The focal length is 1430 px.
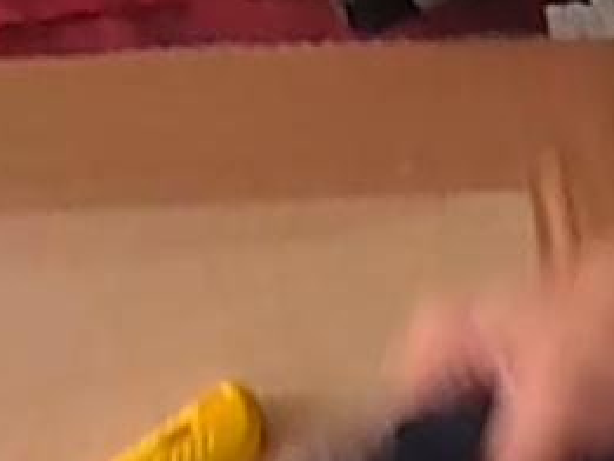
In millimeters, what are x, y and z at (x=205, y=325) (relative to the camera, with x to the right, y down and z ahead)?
(-44, 41, 619)

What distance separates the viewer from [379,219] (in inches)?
25.10

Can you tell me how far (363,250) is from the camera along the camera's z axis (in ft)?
2.057

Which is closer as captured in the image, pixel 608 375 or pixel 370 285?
pixel 608 375

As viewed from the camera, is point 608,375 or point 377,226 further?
point 377,226

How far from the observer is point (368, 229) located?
634 mm

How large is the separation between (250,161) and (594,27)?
1120 millimetres

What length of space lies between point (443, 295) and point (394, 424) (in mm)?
222

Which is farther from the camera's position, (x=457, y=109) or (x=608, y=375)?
(x=457, y=109)

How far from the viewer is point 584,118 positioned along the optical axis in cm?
66.6

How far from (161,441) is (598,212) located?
221mm

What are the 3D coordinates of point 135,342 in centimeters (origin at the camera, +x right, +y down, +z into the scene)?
(-7.4, 4.8, 61.7)

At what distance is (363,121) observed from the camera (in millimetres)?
668

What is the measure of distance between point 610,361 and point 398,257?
23.9cm

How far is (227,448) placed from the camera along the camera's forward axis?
22.65 inches

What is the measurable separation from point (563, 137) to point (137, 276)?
0.206 m

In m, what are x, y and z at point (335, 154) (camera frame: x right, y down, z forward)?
(0.013, -0.035, 0.660)

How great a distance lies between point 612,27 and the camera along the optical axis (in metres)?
1.672

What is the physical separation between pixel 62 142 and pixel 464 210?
0.185 metres

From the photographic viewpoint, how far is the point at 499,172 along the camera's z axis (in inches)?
25.72

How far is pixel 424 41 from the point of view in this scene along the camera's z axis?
71.2 centimetres
